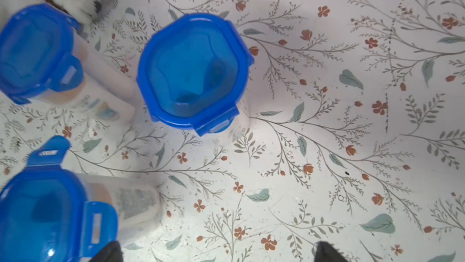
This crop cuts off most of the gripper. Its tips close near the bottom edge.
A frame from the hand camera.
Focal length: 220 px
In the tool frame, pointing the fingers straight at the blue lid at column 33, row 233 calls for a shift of 136 mm to the left and 48 mm down.
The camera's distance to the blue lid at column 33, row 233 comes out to 162 mm.
